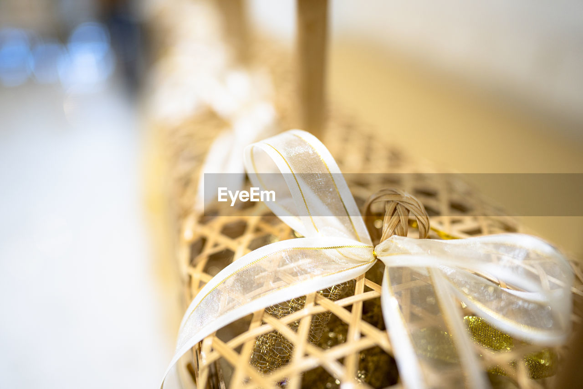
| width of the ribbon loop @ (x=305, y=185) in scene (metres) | 0.03 |
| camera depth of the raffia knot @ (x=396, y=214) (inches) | 6 |
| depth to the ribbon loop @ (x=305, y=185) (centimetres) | 15 |
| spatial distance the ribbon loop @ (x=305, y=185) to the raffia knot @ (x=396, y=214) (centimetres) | 3 |
